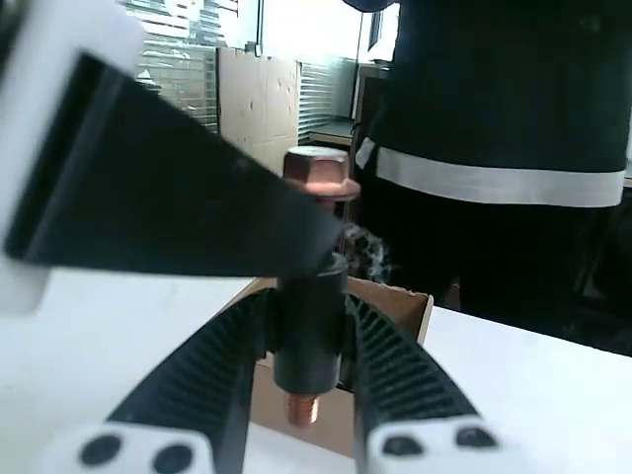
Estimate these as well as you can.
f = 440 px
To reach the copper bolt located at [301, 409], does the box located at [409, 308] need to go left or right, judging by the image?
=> left
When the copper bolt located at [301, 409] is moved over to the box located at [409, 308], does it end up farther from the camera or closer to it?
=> farther
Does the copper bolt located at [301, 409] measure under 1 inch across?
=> yes
